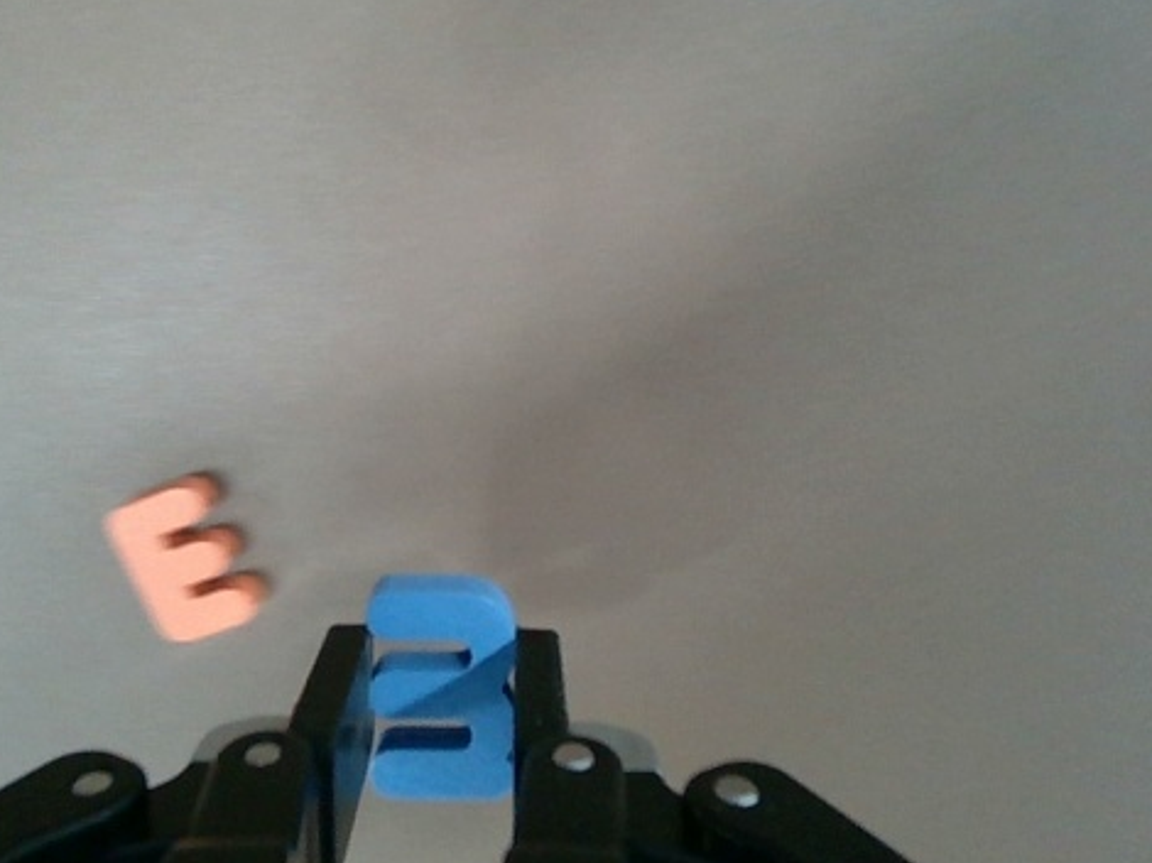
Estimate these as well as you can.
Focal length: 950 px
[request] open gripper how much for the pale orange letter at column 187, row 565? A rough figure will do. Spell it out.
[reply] Twenty-four millimetres.
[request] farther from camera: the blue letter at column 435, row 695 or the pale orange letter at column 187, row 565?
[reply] The pale orange letter.
